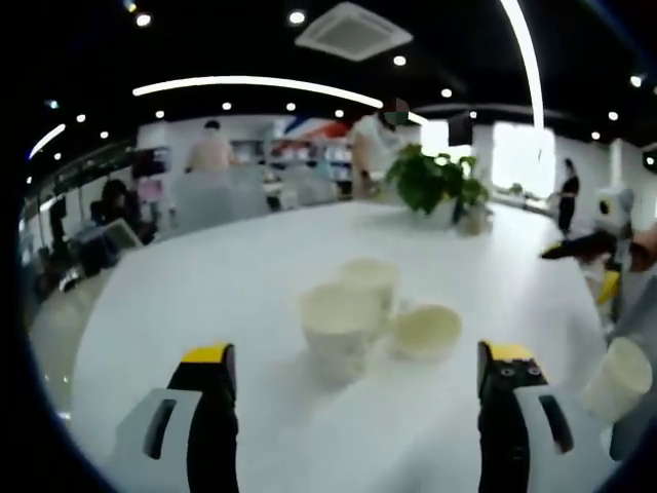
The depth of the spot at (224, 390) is 0.064 meters.
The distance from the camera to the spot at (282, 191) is 2.464 meters.
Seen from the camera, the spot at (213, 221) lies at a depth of 0.808 meters.
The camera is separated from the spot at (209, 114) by 3.340 meters.
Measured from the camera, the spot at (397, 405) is 0.167 meters away.
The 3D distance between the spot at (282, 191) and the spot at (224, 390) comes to 2.638 meters.
